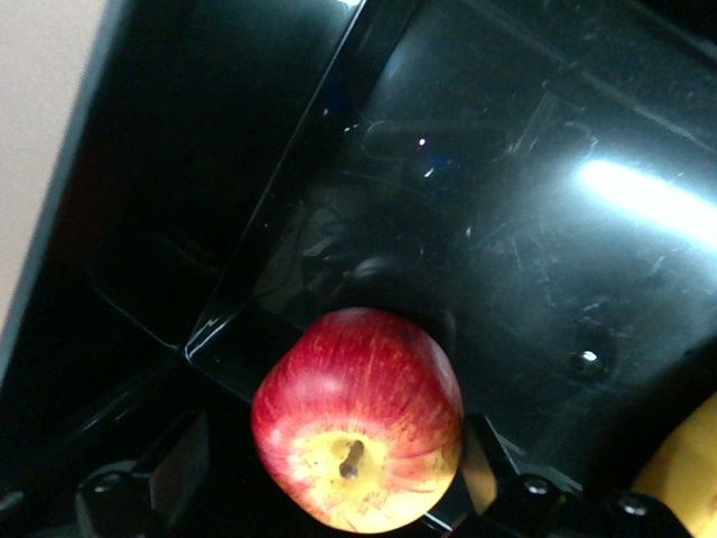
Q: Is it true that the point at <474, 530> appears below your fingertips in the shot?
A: yes
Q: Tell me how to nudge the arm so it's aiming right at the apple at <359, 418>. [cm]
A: right 0.9 centimeters; up 2.3 centimeters
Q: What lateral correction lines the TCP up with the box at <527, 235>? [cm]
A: right 7.5 centimeters
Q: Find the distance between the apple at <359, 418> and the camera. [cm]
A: ~12.8 centimeters
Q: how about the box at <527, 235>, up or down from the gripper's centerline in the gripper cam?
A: up
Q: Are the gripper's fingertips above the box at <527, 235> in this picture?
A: no
